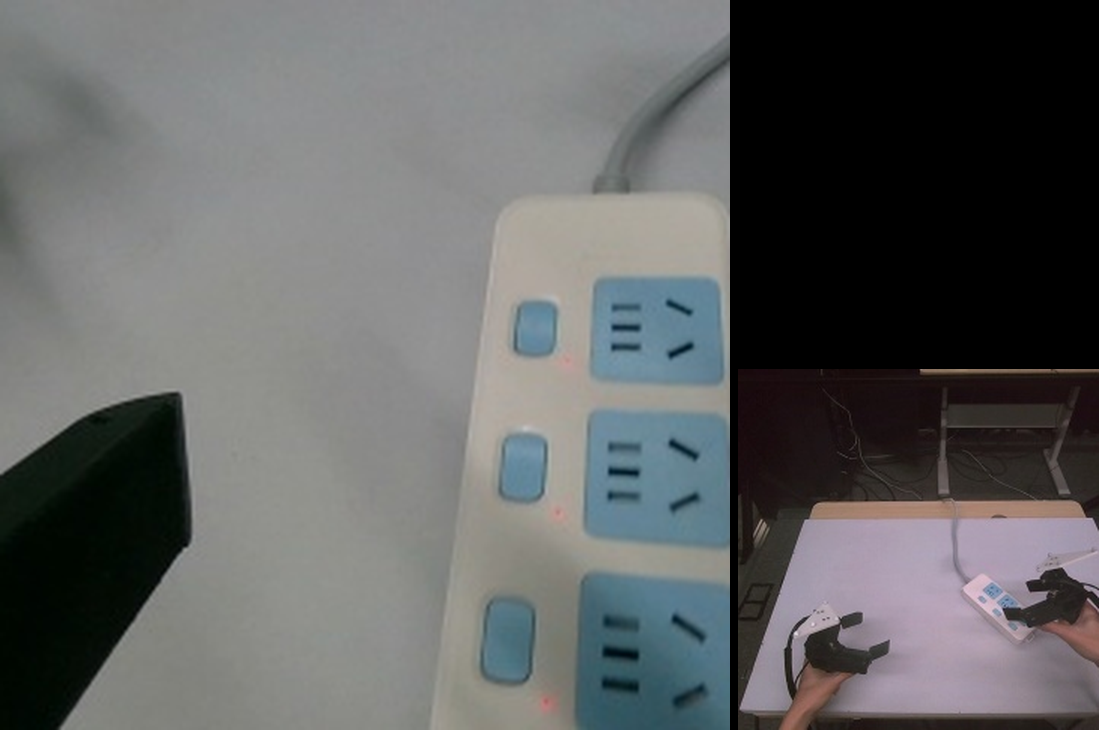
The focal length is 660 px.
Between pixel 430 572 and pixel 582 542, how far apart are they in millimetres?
52

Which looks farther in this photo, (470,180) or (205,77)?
(205,77)

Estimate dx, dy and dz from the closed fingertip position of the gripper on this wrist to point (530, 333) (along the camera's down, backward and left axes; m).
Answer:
(-0.015, -0.072, -0.026)

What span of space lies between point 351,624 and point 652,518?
90 millimetres

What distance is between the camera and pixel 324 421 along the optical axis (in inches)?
8.82

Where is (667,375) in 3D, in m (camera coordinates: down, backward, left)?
(0.003, -0.165, -0.079)

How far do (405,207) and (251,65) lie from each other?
13.8cm

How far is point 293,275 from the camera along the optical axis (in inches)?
10.23

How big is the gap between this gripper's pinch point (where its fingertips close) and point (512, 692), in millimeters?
73

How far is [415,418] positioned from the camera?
0.702 feet

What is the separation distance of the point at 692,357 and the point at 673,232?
4.3cm

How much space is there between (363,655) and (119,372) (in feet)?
0.470

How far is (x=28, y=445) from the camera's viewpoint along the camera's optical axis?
0.257 m

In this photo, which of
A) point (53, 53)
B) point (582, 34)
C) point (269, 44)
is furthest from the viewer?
point (53, 53)

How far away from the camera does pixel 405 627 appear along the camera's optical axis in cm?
18.3

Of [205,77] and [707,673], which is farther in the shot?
[205,77]

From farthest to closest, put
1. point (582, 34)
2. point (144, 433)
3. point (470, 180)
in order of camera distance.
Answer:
point (582, 34), point (470, 180), point (144, 433)

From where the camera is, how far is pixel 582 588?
14.7 centimetres

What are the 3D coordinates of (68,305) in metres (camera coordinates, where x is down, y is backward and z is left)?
(-0.025, -0.288, 0.121)

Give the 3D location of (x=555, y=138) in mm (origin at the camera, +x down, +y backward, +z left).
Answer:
(-90, -255, -76)

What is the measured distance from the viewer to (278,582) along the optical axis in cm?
20.2

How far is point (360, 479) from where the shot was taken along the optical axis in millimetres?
210

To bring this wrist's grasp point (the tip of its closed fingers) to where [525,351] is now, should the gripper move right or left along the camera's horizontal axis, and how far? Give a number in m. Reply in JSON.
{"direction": "right", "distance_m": 0.024}

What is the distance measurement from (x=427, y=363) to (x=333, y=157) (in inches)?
4.51

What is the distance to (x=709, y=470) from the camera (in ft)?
0.495

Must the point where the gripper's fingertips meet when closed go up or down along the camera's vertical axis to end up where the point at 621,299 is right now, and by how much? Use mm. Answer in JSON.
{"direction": "up", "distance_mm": 25}
